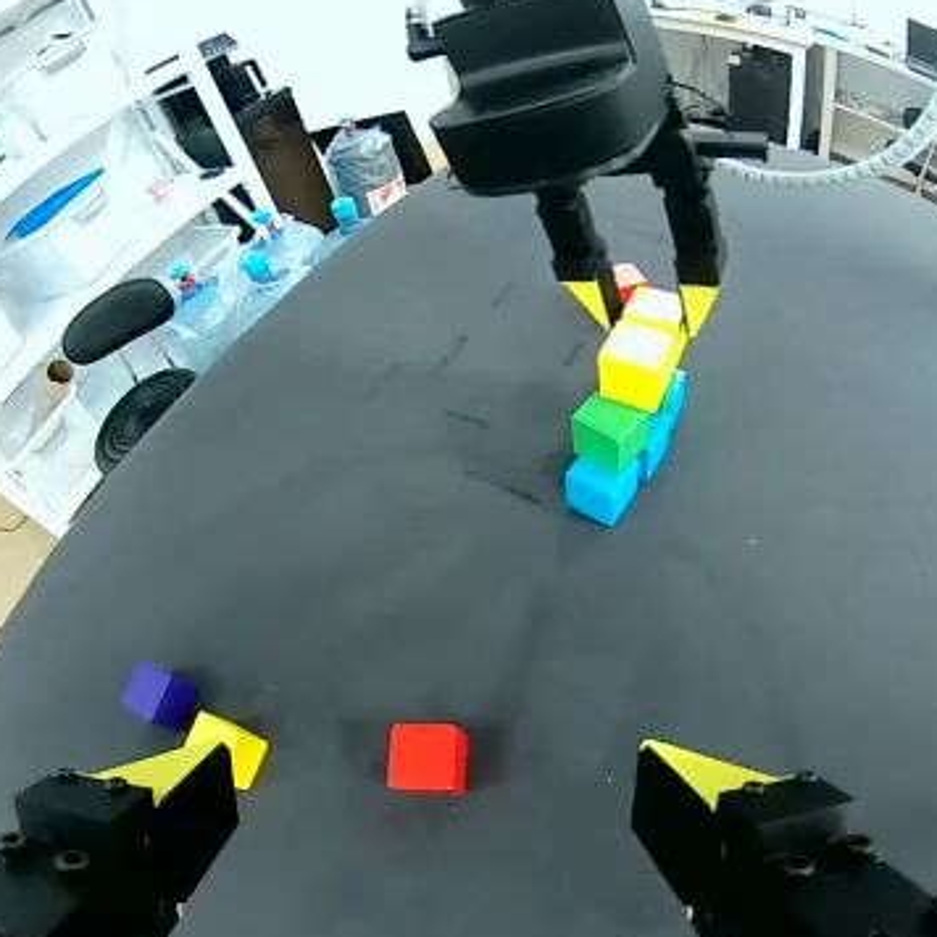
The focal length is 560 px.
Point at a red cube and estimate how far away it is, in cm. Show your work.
Pixel: (425, 751)
Opposite edges: (390, 758), (467, 758)
Span in the image = 467 - 390 = 77 px
Real span ~ 3.4 cm
Distance = focal length * real span / span in the image = 560 * 3.4 / 77 = 24.7 cm
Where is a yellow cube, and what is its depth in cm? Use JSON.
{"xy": [643, 351], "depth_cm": 23.8}
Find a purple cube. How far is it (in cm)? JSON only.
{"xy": [156, 693], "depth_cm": 27.9}
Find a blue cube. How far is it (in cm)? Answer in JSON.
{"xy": [601, 493], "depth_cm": 27.8}
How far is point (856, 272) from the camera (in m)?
0.354
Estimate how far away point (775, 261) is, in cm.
37.7
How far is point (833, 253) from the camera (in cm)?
37.2
